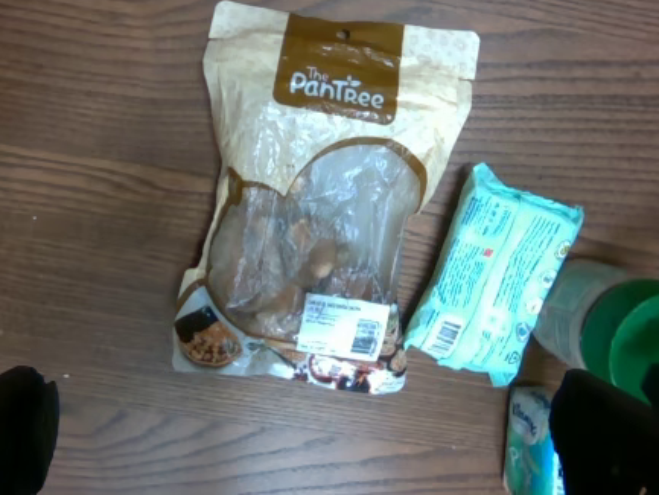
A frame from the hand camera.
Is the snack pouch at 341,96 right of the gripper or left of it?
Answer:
The snack pouch at 341,96? right.
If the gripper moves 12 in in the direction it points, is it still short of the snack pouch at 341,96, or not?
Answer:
nope
